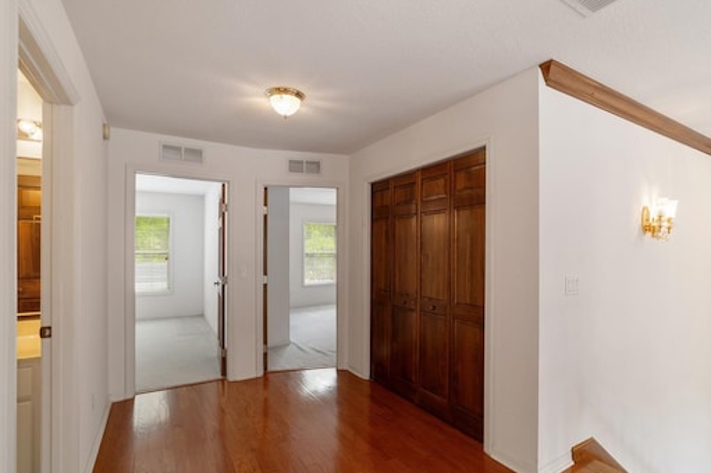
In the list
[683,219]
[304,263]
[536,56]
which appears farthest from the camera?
[304,263]

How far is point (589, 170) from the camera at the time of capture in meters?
2.54

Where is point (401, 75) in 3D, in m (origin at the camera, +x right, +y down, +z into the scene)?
(0.30, -1.03, 2.47)

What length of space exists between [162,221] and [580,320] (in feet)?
24.5

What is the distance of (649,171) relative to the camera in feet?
9.89

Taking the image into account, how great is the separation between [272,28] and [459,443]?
9.57 ft

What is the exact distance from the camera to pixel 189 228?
7775 millimetres

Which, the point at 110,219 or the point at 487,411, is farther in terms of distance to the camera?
the point at 110,219

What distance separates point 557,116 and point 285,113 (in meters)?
1.80

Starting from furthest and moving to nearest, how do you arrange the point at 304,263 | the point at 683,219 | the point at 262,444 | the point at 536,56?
the point at 304,263
the point at 683,219
the point at 262,444
the point at 536,56

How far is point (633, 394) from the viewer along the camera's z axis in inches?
109

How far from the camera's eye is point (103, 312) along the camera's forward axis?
3122 mm

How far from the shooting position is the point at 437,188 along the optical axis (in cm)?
318

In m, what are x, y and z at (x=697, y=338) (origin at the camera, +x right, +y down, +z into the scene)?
(3.35, 1.01, 3.48)

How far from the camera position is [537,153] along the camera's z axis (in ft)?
7.46

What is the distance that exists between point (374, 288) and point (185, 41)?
277 centimetres

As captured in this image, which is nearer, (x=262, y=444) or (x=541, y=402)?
(x=541, y=402)

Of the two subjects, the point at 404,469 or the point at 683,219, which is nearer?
the point at 404,469

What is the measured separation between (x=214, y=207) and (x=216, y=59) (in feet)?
15.6

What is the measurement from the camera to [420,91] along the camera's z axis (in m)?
2.68

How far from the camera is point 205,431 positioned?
9.21 ft

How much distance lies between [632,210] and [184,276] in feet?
24.7

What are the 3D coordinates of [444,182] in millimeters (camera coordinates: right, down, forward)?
(749, -437, 3107)
